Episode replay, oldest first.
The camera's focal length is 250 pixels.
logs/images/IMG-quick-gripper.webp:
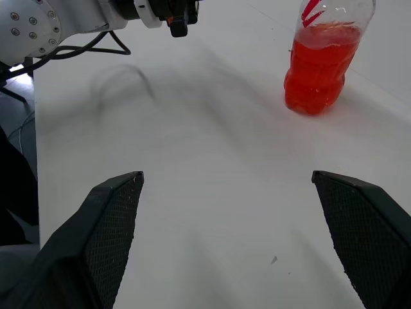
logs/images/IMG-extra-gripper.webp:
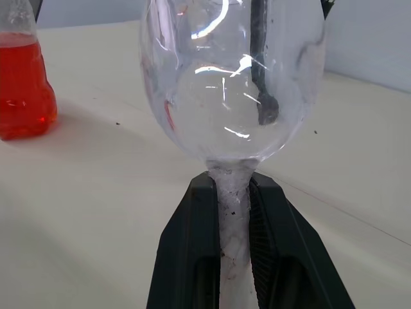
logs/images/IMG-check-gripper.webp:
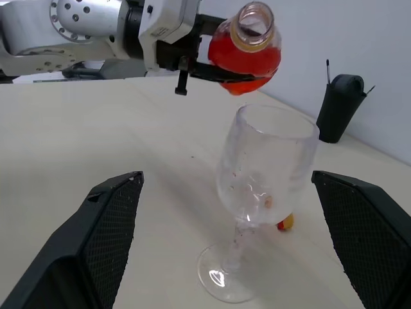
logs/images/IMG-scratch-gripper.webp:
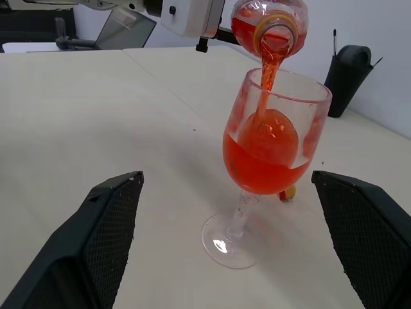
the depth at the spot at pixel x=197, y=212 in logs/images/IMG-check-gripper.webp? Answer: ~32.8 centimetres
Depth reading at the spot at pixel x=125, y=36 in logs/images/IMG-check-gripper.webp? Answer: ~23.7 centimetres
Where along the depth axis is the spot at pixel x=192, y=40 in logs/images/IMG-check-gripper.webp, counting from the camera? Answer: ~23.5 centimetres
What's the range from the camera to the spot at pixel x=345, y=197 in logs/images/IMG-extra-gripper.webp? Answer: ~20.9 centimetres
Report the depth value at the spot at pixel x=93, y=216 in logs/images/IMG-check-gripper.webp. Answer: ~6.7 centimetres
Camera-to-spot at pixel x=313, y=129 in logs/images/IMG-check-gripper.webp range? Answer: ~18.7 centimetres
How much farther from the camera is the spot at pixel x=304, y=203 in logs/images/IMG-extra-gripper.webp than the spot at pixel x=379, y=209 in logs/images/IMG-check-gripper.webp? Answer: 13.0 centimetres
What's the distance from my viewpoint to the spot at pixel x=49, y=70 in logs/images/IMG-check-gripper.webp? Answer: ~26.9 centimetres
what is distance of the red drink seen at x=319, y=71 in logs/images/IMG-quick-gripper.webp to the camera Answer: ~23.6 centimetres
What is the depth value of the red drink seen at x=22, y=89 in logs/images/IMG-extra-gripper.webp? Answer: ~21.2 centimetres
